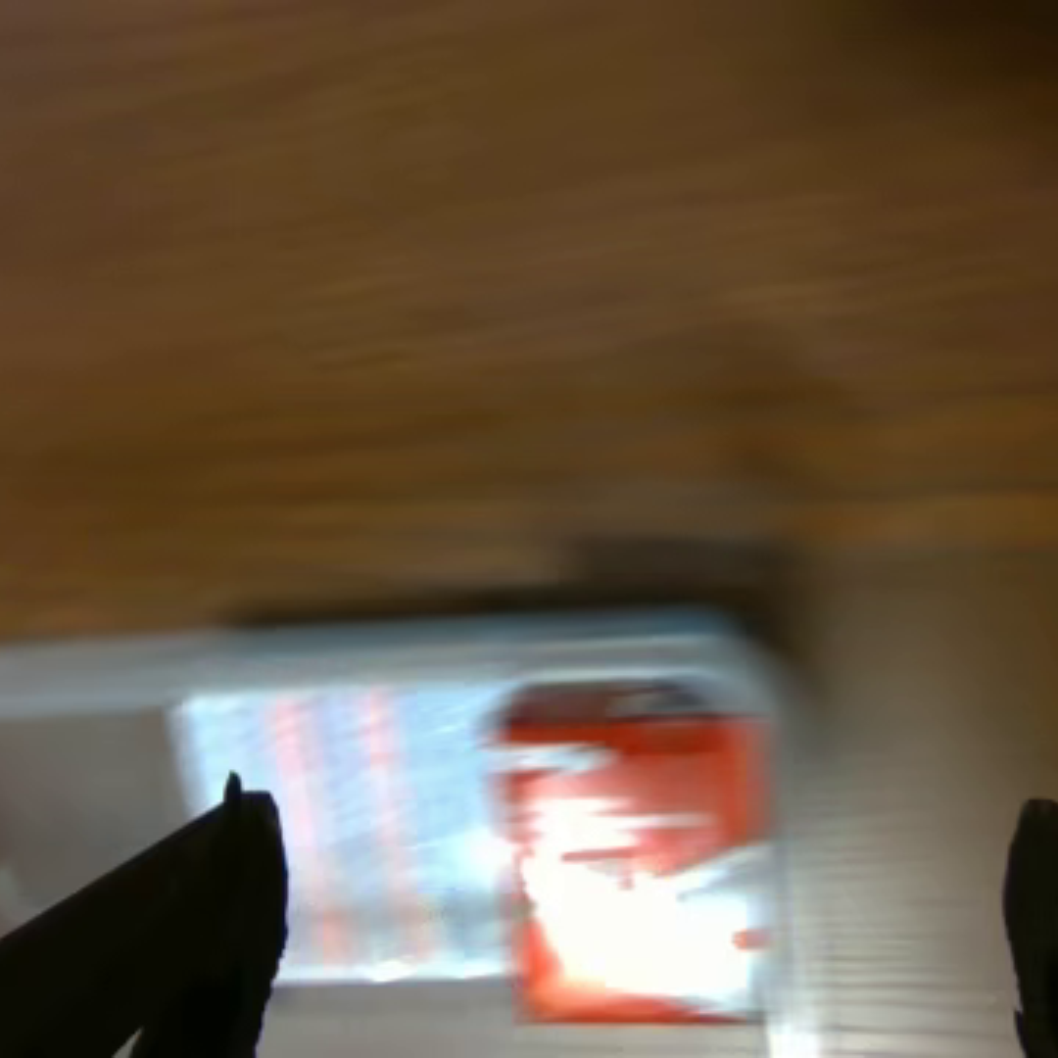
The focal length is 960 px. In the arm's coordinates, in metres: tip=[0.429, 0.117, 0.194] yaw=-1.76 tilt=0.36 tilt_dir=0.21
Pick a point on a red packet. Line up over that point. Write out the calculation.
Red packet: at (636, 789)
Going straight down, the gripper lands at: (744, 575)
Error right in the image ≈ -0.024 m
Error up in the image ≈ -0.045 m
Image right, in the arm's axes = (cos(yaw), sin(yaw)) = (cos(-1.76), sin(-1.76)) = (-0.188, -0.982)
Image up, in the arm's axes = (-sin(yaw), cos(yaw)) = (0.982, -0.188)
Move = error right × image right + error up × image up = -0.024 × (-0.188, -0.982) + (-0.045) × (0.982, -0.188) = (-0.040, 0.032) m
New position = tip + move = (0.429, 0.117) + (-0.040, 0.032) = (0.389, 0.149) m
Distance to move = √((-0.040)² + 0.032²) = 0.051 m
Lined up before moving (within 0.02 m)? 0.051 ≥ 0.02, so no
